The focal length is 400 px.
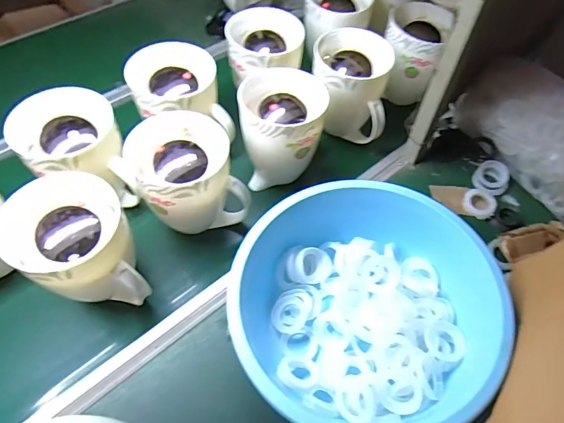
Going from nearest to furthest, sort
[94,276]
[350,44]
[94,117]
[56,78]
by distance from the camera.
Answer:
[94,276] → [94,117] → [350,44] → [56,78]

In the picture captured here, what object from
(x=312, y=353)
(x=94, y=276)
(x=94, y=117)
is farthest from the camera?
(x=94, y=117)

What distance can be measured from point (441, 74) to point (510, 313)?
40.0 centimetres

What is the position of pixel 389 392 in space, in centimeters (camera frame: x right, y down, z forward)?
(14.6, 24.6, 53.8)

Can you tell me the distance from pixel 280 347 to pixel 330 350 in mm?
75

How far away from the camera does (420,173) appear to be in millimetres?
836

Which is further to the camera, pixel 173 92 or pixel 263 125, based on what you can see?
pixel 173 92

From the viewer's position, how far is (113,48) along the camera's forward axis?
1235 mm

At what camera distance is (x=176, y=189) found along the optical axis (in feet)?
1.92

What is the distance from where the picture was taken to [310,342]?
632mm

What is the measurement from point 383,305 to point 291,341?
0.511 feet

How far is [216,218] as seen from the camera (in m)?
0.73

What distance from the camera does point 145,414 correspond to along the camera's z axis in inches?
23.13

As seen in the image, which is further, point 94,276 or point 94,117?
point 94,117

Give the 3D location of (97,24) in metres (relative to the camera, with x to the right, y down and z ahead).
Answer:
(-0.528, -0.537, 1.180)

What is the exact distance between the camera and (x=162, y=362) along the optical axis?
62.1cm

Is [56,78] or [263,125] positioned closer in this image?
[263,125]

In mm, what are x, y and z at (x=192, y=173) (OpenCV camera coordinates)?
(-145, -62, 664)

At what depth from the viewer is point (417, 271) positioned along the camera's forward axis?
0.67 metres

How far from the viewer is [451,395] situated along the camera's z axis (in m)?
0.52

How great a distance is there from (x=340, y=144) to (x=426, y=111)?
0.673 feet

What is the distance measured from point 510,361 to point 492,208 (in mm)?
386

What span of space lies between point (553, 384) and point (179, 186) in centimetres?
51.6
